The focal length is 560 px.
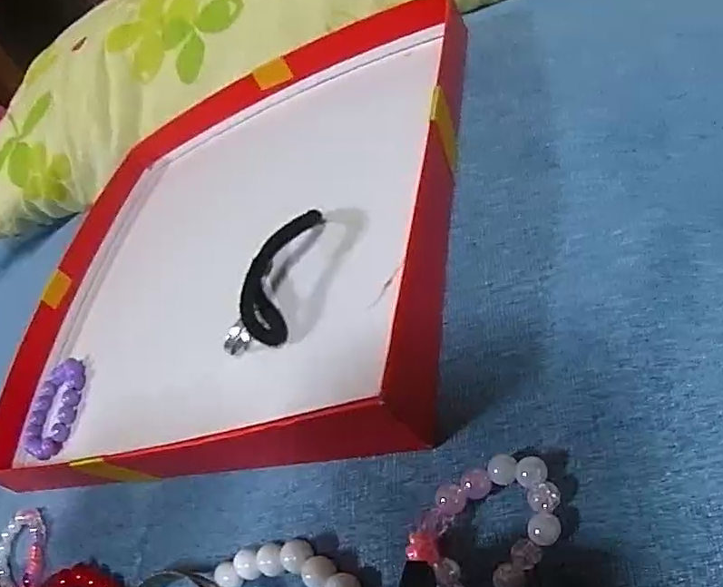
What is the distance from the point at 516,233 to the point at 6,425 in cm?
29.0

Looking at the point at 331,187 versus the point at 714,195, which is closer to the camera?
the point at 714,195

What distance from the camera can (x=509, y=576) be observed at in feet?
0.367

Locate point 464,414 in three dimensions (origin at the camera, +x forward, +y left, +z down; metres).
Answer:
(0.150, -0.029, 0.033)

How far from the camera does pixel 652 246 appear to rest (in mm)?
158

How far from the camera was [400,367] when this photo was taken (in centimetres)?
14.0

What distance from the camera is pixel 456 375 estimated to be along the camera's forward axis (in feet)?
0.524

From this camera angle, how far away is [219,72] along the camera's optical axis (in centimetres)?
39.4

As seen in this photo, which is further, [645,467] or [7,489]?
[7,489]

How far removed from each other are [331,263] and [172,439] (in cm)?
9.0

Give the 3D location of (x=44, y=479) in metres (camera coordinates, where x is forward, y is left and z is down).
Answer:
(0.225, 0.155, 0.075)

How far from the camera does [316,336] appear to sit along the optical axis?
19.4 cm

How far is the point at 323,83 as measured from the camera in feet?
1.114

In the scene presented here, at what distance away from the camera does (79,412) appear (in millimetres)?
257

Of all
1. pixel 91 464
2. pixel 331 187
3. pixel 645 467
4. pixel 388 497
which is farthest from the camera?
pixel 331 187

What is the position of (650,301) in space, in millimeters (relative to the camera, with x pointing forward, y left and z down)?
(145, -82, -1)

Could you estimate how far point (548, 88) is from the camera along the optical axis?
0.241m

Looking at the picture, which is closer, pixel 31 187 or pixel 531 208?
pixel 531 208

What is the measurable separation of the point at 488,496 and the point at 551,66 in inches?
8.55

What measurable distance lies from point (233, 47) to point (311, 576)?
1.221ft

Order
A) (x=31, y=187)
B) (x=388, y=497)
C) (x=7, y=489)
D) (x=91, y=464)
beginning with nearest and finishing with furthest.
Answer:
1. (x=388, y=497)
2. (x=91, y=464)
3. (x=7, y=489)
4. (x=31, y=187)

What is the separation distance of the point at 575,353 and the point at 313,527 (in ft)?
0.297

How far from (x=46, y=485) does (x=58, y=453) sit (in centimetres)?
1.8
